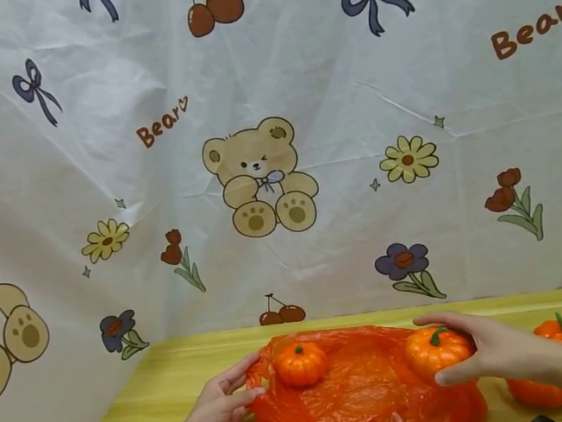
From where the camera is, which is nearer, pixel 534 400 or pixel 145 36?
pixel 534 400

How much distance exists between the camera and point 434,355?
17.55 inches

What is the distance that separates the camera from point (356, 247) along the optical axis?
72.3cm

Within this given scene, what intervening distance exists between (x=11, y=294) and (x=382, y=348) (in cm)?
55.7

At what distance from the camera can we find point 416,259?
0.713 meters

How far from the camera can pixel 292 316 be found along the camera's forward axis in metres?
0.807

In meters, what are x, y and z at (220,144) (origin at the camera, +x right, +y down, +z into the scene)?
(-0.101, -0.121, 0.690)

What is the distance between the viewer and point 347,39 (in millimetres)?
621

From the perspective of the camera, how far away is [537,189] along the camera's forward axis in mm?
646

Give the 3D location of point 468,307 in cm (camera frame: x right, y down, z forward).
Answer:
(33.1, 18.9, 69.1)

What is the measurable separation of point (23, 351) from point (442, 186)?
0.661 metres

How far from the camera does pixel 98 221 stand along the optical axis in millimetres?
652

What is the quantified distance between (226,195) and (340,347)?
356 millimetres

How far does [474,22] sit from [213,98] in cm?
39.4

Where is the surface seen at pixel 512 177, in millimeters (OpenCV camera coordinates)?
(374, -61, 647)

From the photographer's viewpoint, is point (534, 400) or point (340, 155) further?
point (340, 155)

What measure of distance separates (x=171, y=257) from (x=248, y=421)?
1.282ft

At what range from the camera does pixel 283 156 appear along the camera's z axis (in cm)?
69.5

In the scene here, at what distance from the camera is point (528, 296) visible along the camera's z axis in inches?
27.42

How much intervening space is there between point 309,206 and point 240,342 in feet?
1.085
